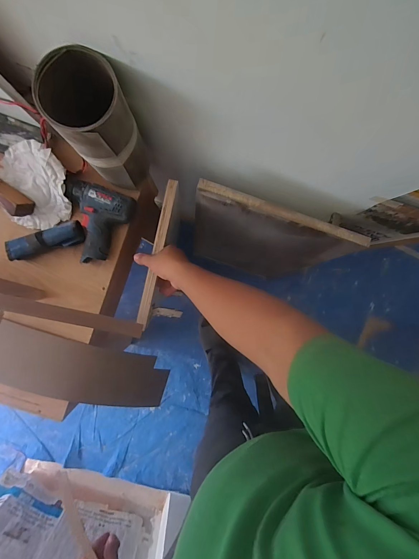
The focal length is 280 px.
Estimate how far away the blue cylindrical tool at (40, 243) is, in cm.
61.2
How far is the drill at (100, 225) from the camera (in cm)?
61.4
